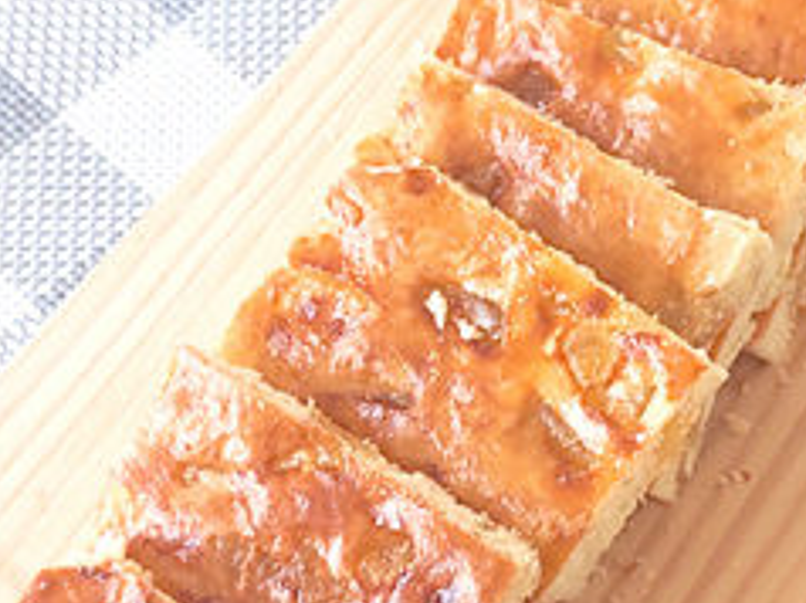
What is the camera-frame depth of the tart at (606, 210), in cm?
24.1
